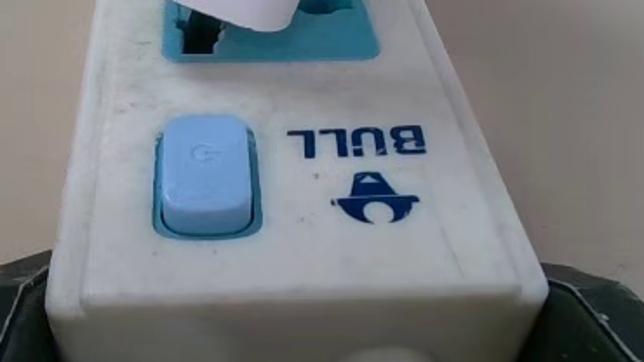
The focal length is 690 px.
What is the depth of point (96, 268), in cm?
7.4
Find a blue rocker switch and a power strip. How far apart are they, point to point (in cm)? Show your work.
Blue rocker switch: pixel (206, 178), depth ≈ 8.0 cm
Power strip: pixel (291, 234), depth ≈ 7.9 cm
Difference in the image plane ≈ 1.2 cm
Depth difference = 8.0 − 7.9 = 0.1 cm
Total distance = √(difference in the image plane² + depth difference²) = √(1.2² + 0.1²) = 1.2 cm
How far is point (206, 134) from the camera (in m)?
0.09
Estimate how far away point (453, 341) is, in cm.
7.9
